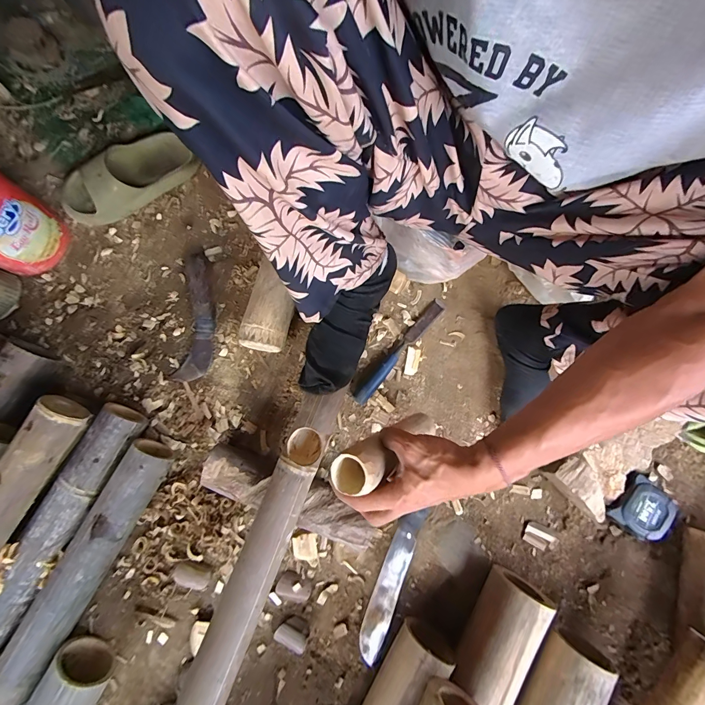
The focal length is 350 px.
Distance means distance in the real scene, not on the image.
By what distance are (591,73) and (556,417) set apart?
0.241 metres

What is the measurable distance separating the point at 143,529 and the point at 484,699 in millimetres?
541

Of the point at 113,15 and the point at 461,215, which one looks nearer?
the point at 113,15

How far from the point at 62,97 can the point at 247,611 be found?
3.137ft

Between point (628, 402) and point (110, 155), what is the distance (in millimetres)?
812

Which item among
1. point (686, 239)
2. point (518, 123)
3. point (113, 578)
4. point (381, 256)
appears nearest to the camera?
point (518, 123)

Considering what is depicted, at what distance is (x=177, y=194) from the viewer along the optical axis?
0.657 metres

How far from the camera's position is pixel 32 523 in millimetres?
501

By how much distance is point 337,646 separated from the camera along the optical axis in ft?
1.807

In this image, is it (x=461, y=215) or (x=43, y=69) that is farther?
(x=43, y=69)

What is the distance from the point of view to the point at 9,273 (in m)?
0.592

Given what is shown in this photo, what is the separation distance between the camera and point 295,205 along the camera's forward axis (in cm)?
27.2

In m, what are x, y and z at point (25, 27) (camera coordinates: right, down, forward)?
(-0.628, -0.623, 0.677)

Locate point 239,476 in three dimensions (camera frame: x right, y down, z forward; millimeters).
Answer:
(-169, 185, 528)

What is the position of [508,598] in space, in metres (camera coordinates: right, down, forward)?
(0.213, 0.337, 0.482)

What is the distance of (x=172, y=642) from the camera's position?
539 millimetres

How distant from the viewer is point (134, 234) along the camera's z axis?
647 millimetres

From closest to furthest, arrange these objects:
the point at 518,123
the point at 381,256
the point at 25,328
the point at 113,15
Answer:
the point at 113,15
the point at 518,123
the point at 381,256
the point at 25,328

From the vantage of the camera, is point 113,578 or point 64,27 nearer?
point 113,578

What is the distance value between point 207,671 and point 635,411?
0.533m

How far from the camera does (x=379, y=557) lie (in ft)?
1.849

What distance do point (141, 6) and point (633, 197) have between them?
1.259 ft

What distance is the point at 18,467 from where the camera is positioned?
0.460 m
